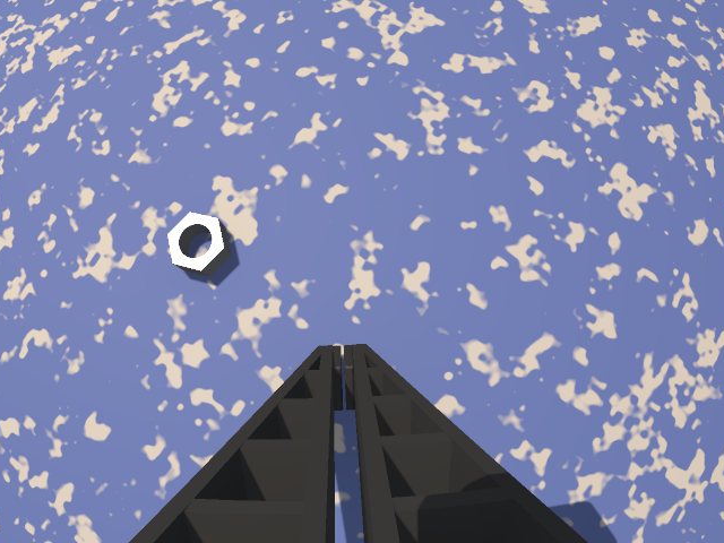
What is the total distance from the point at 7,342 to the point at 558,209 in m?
0.187

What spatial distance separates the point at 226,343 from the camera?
138 millimetres

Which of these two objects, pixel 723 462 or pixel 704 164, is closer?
pixel 723 462

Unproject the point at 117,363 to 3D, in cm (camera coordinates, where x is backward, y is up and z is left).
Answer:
(-13.6, -2.8, 7.4)

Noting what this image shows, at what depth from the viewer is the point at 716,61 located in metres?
0.161

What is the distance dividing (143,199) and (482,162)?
10.9cm

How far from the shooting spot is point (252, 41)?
6.39 inches

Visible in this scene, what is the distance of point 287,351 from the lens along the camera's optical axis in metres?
0.137

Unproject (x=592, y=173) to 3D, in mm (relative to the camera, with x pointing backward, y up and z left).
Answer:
(-149, 32, -76)

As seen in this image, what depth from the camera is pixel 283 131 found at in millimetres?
153

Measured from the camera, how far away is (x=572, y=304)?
0.456ft

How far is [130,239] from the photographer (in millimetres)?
145

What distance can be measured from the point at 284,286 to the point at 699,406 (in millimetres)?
138

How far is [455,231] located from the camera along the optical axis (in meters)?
0.145

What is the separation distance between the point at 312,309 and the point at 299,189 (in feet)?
0.121
